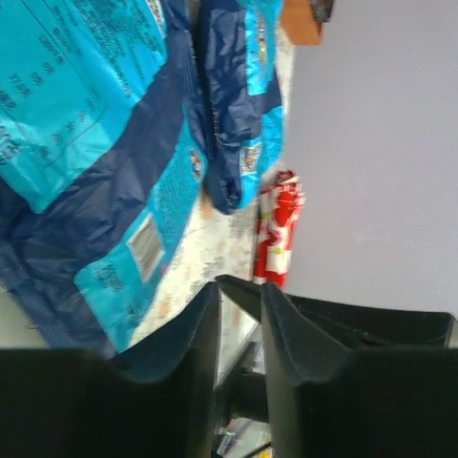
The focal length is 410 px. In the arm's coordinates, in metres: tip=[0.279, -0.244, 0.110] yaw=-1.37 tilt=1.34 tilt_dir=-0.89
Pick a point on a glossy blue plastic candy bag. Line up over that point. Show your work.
Glossy blue plastic candy bag: pixel (31, 95)
Going straight down, the gripper lands at: (87, 263)
Error right in the picture ≈ -0.014 m
Error up in the picture ≈ 0.065 m
Picture right, in the arm's axes = (cos(yaw), sin(yaw)) = (cos(-1.37), sin(-1.37)) = (0.199, -0.980)
Picture up, in the arm's axes = (-sin(yaw), cos(yaw)) = (0.980, 0.199)
Move = error right * picture right + error up * picture up = -0.014 * (0.199, -0.980) + 0.065 * (0.980, 0.199) = (0.061, 0.027) m
Goal = tip + move = (0.279, -0.244) + (0.061, 0.027) = (0.340, -0.217) m
Length of the move = sqrt(0.061^2 + 0.027^2) = 0.067 m
Lined up before moving (within 0.02 m)? 0.067 >= 0.02, so no
